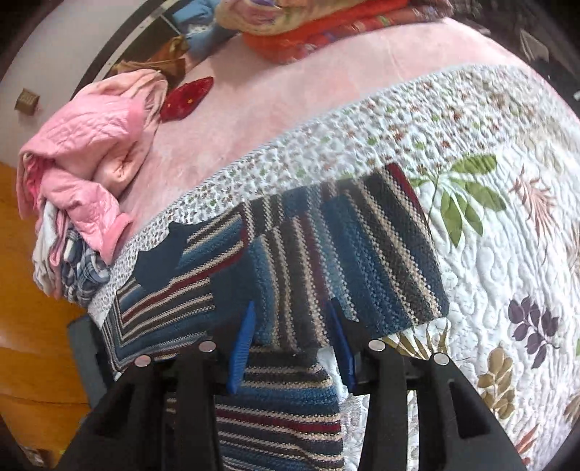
What's nearer the camera in this picture, the spot at pixel (159, 92) or the pink bedspread @ (290, 91)? pink bedspread @ (290, 91)
camera to the spot at pixel (145, 242) distance pls
[centimetres] Leave out the unit. 41.4
Quick one: the spot at pixel (211, 84) or the spot at pixel (359, 90), which is farther out from the camera? spot at pixel (211, 84)
How much is the distance from the pink bedspread @ (290, 91) to the spot at pixel (401, 351)? [centimetres] Leave out the unit. 43.6
